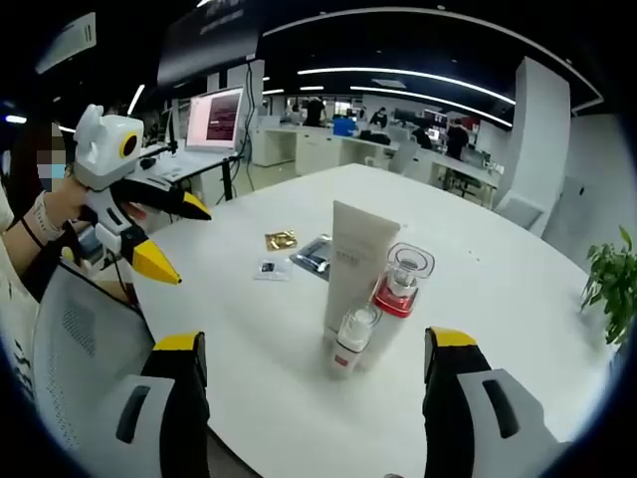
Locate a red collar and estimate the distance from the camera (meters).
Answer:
[394,303], 0.163 meters

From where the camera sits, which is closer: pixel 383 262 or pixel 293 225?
pixel 383 262

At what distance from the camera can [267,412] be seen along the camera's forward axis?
0.566 feet

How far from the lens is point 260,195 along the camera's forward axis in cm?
66.8

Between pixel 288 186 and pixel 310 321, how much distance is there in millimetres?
565

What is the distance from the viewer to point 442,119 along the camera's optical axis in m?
3.603

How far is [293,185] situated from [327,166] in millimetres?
2122

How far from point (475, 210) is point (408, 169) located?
140.8 centimetres

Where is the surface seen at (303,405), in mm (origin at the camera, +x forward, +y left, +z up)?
(185, 14, -189)

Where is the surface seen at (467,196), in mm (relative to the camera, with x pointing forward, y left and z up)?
(2734, -2480, 701)

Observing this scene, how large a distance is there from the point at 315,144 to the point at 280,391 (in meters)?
2.913

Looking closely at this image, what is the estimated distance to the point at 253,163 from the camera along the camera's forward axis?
12.086 feet

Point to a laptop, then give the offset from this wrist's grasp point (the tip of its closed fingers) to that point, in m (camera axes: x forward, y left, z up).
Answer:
[221, 112], offset (0.463, 0.342, 0.506)

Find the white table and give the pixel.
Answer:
(518, 299)

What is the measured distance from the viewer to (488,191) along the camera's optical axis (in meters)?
2.385

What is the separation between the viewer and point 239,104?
1.806 ft

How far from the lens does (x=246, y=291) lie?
332 mm

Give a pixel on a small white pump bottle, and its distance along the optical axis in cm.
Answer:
(348, 343), 17.1 cm

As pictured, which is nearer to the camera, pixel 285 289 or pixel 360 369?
pixel 360 369

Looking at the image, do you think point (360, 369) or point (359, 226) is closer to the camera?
point (359, 226)

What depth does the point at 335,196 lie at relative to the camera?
695 mm

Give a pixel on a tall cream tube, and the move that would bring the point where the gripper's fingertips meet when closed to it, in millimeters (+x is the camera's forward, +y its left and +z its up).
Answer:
[352, 268], offset (62, -23, 29)
